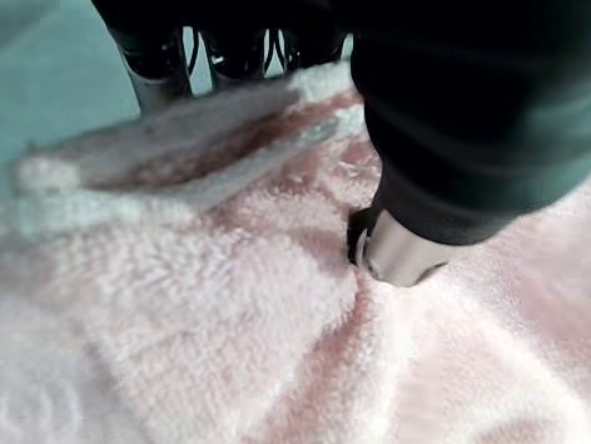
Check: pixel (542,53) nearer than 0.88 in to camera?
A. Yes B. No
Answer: B
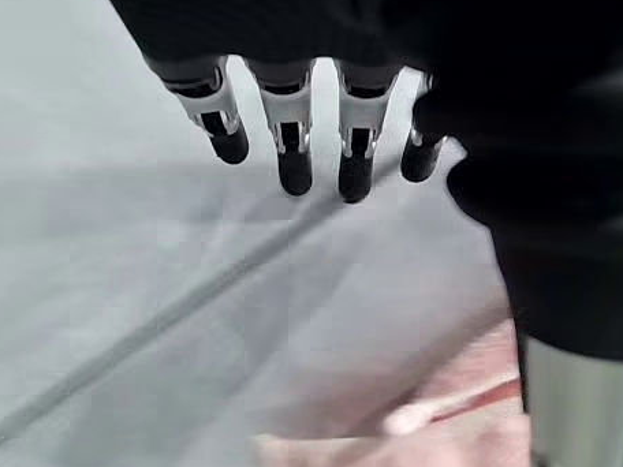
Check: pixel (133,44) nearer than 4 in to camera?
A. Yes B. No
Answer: B
